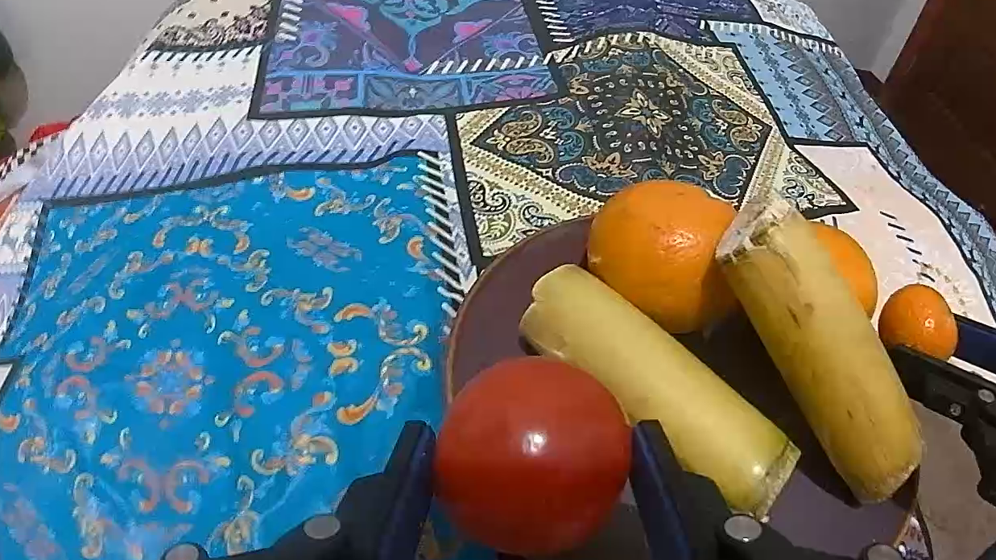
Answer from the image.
Prompt: Camera distance of the red tomato? [cm] Answer in JSON.
Response: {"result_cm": 9.9}

Prompt: What's the grasp width for the red tomato? [cm] Answer in JSON.
Response: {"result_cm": 4.3}

Prompt: What's the straight distance from the patchwork cloth at [204, 316] over to the red tomato at [535, 443]? [cm] Answer in JSON.
Response: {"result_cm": 15.9}

